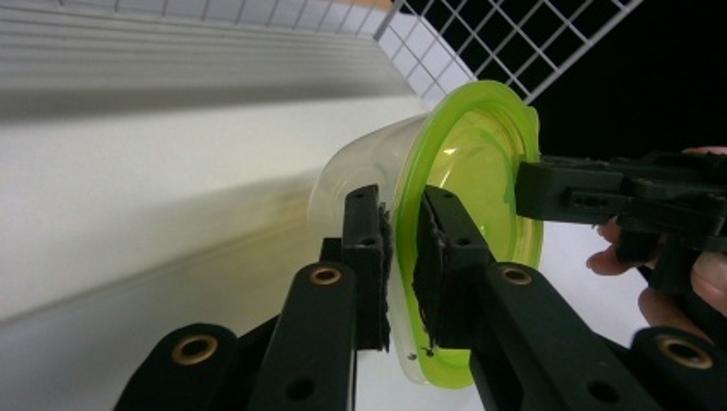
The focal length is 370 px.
> what is distance of the spot at pixel (626, 245) to the camera
Tell me briefly.
The depth of the spot at pixel (626, 245) is 182 mm.
> the spot at pixel (175, 144) or the spot at pixel (443, 279) nearer to camera
Use a full sentence.
Weighing the spot at pixel (175, 144) against the spot at pixel (443, 279) for camera distance, the nearer is the spot at pixel (443, 279).
> Of the spot at pixel (194, 74) and the spot at pixel (105, 305), which one is farther from the camera? Use a full sentence.
As for the spot at pixel (105, 305) and the spot at pixel (194, 74), the farther away is the spot at pixel (194, 74).
> From the spot at pixel (175, 144), how far is the spot at pixel (194, 74)? Use a full sentence.
The distance from the spot at pixel (175, 144) to the spot at pixel (194, 74) is 57 mm.
> Which would the camera see as farther away: the spot at pixel (294, 238) or the spot at pixel (539, 321)? Use a full sentence.
Between the spot at pixel (294, 238) and the spot at pixel (539, 321), the greater distance from the camera belongs to the spot at pixel (294, 238).
